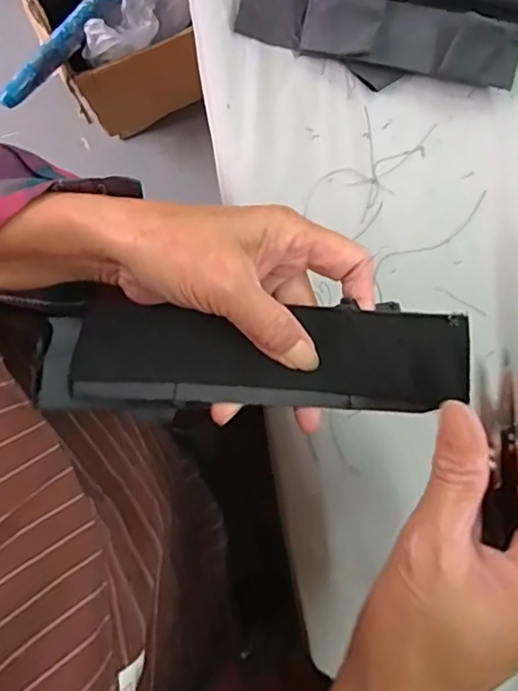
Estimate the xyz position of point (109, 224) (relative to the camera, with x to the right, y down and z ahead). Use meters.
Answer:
(-0.066, -0.058, 0.254)

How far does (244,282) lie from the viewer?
24.4 cm

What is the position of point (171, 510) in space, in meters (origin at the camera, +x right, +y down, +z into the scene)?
(-0.050, 0.086, 0.382)

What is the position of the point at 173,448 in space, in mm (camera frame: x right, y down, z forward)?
(-55, 57, 419)

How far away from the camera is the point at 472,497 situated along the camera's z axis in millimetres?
235

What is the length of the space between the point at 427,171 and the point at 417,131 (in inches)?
1.19

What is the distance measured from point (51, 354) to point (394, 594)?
0.178 metres

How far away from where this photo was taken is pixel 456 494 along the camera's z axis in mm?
235

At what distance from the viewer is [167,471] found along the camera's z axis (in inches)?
15.51

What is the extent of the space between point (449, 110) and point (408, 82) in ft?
0.118

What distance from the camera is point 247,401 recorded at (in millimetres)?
279

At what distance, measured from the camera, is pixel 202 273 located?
0.242 metres

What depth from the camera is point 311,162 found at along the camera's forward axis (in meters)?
0.368

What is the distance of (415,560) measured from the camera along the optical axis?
23.3cm

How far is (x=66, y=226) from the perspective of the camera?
0.262 meters

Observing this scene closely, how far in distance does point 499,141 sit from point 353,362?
21.7 centimetres

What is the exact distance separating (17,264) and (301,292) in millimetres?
140
